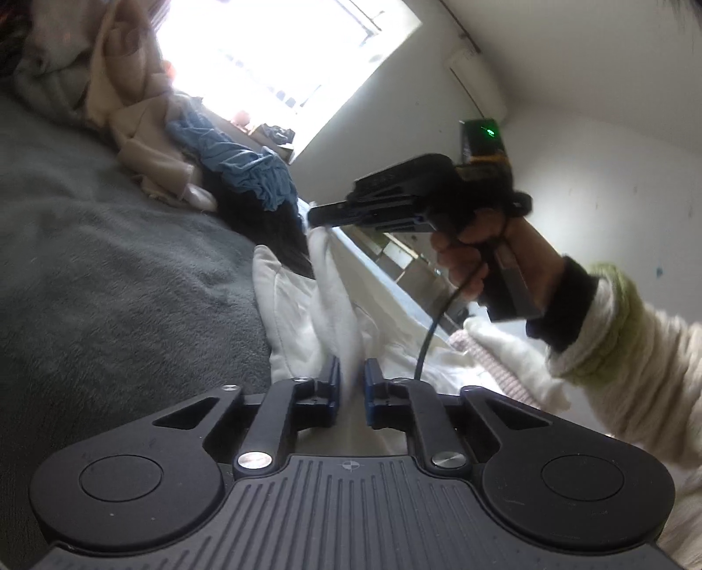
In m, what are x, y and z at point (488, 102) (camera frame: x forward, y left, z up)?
(2.423, -1.213, 1.665)

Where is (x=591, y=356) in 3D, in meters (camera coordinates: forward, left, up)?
(0.236, -0.215, -0.061)

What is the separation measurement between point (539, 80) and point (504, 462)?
120.78 inches

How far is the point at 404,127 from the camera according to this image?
2.432 metres

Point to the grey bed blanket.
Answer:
[110, 272]

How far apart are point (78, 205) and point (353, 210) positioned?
22.9 centimetres

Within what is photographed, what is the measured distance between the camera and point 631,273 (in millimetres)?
1431

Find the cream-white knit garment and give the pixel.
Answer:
[303, 308]

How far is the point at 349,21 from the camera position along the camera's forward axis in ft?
7.321

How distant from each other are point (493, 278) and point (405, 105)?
2565 millimetres

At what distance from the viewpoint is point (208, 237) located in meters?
0.314

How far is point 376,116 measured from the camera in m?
2.294

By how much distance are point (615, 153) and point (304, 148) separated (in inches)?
92.37

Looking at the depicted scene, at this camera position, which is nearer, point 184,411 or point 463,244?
point 184,411

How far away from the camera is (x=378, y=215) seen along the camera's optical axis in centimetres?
29.7

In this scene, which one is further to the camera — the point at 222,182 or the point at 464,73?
the point at 464,73

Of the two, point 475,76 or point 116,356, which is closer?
point 116,356

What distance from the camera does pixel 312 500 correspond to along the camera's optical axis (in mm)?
52

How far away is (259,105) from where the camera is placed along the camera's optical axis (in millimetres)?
2471
